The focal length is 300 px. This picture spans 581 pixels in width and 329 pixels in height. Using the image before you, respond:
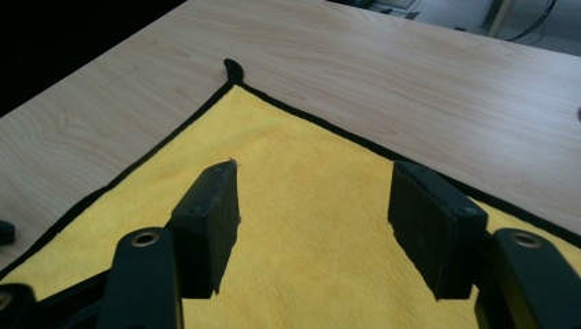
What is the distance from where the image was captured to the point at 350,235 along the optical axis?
0.221 m

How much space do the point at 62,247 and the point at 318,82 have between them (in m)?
0.284

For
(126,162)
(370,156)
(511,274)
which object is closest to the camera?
(511,274)

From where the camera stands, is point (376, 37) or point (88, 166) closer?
point (88, 166)

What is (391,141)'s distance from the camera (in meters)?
0.266

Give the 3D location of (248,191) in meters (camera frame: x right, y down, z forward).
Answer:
(-0.035, 0.022, 0.255)

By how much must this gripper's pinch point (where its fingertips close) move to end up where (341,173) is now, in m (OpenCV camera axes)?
(0.036, -0.001, 0.141)

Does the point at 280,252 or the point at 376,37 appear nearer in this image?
the point at 280,252

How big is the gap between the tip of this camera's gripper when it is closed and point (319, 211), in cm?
12.7

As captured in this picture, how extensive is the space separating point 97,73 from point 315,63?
290mm

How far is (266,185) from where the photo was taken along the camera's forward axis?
256 millimetres

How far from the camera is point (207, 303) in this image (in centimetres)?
20.4

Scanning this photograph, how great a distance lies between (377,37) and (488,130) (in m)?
0.174

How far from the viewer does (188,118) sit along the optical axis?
318mm

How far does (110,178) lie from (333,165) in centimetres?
21.4

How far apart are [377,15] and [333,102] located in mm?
171

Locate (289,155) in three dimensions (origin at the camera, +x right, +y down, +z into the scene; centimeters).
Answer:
(0.1, -0.9, 27.2)

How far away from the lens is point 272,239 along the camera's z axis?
0.746 ft

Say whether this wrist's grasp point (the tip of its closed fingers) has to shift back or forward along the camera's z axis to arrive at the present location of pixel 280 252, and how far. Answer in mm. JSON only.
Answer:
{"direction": "forward", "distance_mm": 108}

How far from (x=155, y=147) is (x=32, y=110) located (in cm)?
20.3

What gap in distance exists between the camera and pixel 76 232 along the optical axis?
0.838 feet

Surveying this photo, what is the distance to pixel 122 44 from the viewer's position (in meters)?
0.429

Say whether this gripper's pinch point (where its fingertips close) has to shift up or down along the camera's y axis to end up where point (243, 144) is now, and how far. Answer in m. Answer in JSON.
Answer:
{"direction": "up", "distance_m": 0.028}

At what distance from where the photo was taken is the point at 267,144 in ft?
0.925

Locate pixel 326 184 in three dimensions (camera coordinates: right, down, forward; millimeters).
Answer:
(31, 16, 249)

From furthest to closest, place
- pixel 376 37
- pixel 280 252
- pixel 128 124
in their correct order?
1. pixel 376 37
2. pixel 128 124
3. pixel 280 252

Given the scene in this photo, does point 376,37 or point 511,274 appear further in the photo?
point 376,37
